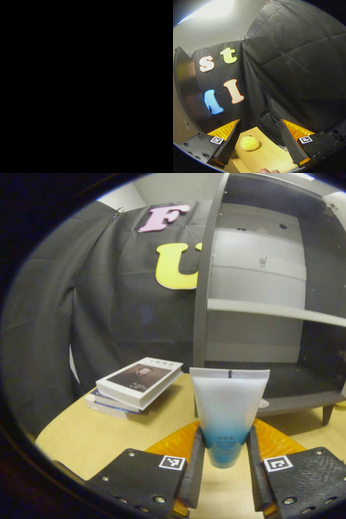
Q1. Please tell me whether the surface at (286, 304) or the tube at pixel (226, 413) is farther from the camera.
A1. The surface at (286, 304) is further away.

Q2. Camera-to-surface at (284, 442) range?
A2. It's about 5.8 cm away.

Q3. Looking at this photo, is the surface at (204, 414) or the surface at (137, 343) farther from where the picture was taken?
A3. That would be the surface at (137, 343).

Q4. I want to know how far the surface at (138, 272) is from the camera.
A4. 40.5 cm, roughly.

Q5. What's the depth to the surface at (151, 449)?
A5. It's roughly 8.1 cm from the lens.

